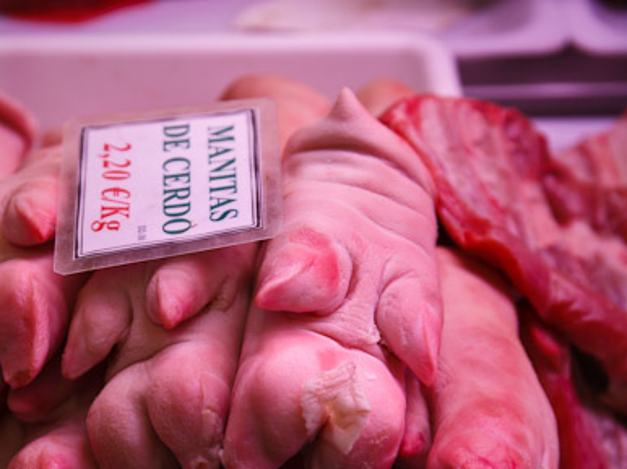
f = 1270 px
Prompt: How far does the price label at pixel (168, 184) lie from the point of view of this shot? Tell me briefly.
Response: The camera sees the price label at pixel (168, 184) at a depth of 42.2 centimeters.

